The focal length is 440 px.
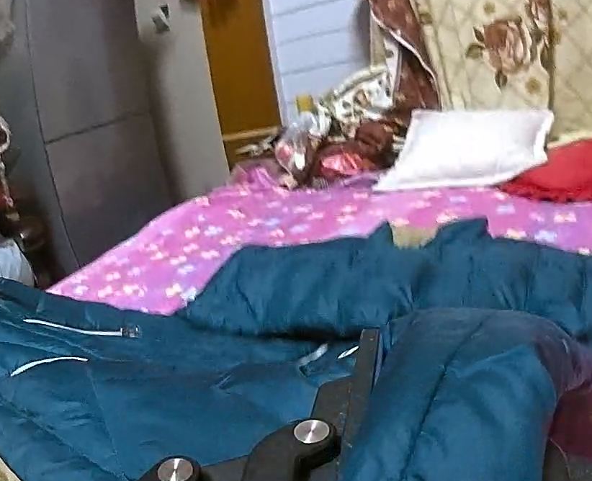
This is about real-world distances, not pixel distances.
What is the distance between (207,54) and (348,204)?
1273mm

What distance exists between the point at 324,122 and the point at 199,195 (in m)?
1.010

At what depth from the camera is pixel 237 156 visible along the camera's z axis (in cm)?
190.6

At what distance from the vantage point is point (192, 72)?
1.968 metres

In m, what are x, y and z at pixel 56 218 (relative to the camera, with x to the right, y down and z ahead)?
(-0.918, -0.074, 1.508)

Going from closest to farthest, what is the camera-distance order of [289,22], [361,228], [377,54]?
[361,228], [377,54], [289,22]

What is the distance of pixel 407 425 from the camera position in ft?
0.246

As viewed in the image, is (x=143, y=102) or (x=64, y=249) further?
(x=143, y=102)

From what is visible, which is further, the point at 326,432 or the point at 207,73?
the point at 207,73

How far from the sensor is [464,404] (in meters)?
0.075

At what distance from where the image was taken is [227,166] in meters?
2.008

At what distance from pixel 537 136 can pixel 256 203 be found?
755 mm

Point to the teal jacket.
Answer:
(262, 368)

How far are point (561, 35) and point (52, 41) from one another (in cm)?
172.8

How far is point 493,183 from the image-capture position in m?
0.921

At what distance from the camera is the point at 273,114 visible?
1752mm

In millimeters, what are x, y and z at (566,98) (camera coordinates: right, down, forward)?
(773, -424, 1074)

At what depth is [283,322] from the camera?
44.1 centimetres
